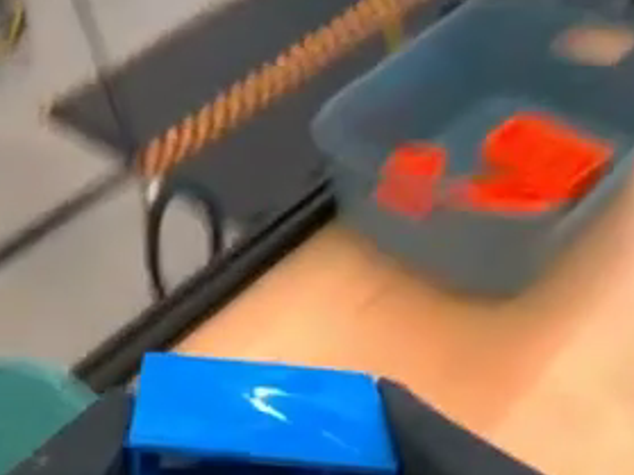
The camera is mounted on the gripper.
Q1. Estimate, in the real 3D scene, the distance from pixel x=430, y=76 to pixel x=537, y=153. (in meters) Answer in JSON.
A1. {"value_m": 0.084}

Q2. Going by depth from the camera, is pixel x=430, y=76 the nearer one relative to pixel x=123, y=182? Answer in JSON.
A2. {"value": true}

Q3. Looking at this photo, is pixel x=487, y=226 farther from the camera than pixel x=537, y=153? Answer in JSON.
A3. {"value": false}

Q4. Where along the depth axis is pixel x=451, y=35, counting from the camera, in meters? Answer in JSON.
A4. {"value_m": 0.511}

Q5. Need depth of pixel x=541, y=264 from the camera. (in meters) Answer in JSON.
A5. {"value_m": 0.418}

